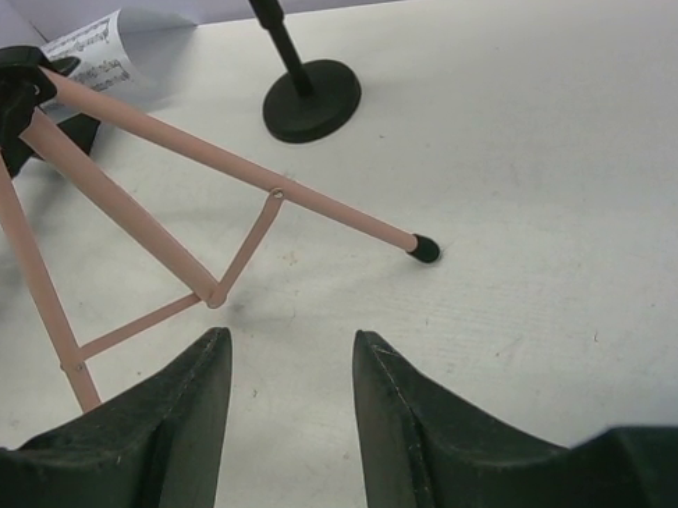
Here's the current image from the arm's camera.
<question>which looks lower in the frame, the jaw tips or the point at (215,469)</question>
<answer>the point at (215,469)</answer>
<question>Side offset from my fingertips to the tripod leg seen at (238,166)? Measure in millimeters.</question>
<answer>left 36</answer>
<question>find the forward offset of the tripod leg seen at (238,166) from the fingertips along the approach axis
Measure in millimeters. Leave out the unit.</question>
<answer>187</answer>
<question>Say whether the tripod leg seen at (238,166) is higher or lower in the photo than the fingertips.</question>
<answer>higher</answer>
